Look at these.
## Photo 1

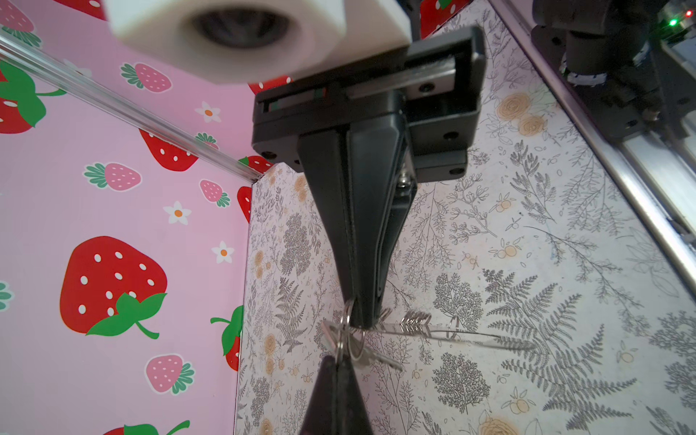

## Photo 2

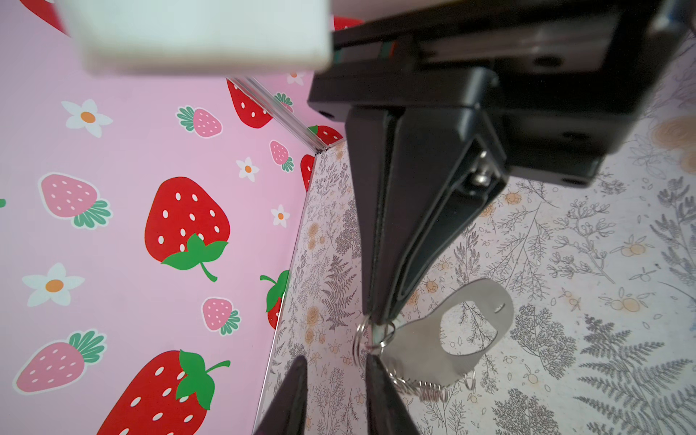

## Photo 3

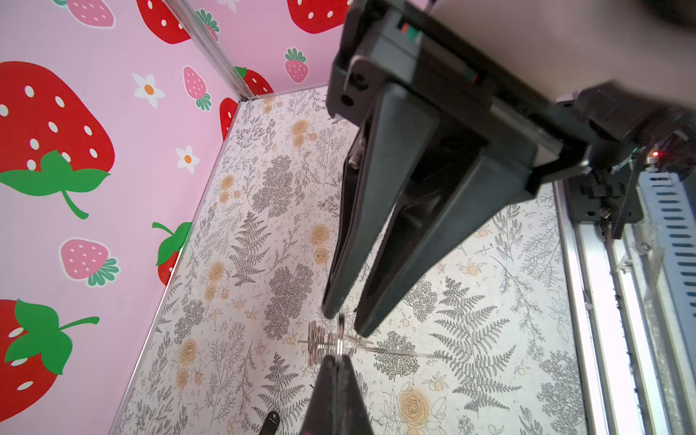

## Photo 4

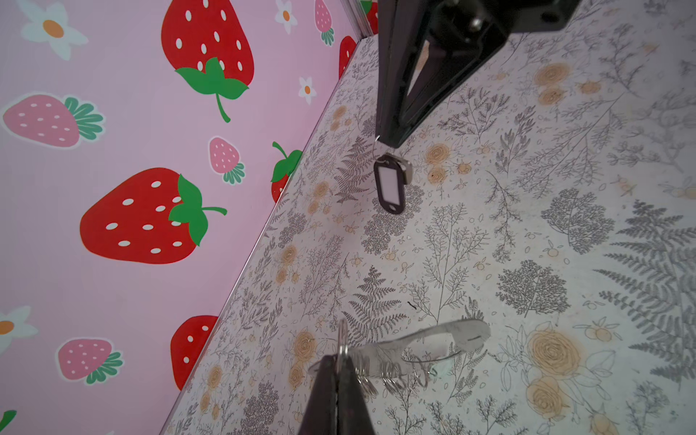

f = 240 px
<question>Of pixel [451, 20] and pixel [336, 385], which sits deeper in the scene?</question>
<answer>pixel [451, 20]</answer>
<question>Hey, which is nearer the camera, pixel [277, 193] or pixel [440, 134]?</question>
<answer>pixel [440, 134]</answer>
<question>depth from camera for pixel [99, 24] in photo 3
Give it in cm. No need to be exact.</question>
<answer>45</answer>
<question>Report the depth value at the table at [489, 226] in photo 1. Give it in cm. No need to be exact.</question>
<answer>32</answer>
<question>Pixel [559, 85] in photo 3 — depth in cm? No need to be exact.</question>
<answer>8</answer>
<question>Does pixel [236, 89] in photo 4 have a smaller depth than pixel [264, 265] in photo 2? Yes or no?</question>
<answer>yes</answer>
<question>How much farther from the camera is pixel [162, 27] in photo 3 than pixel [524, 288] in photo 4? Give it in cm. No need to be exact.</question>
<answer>28</answer>
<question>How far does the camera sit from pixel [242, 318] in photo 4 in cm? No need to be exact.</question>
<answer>50</answer>
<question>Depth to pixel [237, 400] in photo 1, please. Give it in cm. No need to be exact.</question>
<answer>56</answer>
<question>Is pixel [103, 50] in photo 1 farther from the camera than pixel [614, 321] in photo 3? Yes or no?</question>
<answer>yes</answer>
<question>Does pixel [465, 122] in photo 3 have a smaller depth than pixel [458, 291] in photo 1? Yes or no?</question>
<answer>yes</answer>
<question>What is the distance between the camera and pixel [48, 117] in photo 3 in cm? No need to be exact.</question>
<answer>39</answer>
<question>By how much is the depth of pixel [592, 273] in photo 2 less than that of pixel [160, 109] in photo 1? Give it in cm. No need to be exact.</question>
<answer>34</answer>
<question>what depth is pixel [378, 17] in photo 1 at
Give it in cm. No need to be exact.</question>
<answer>8</answer>
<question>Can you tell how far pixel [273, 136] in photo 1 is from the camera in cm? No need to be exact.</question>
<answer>11</answer>
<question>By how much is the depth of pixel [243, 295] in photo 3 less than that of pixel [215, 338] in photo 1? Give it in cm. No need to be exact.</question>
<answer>13</answer>
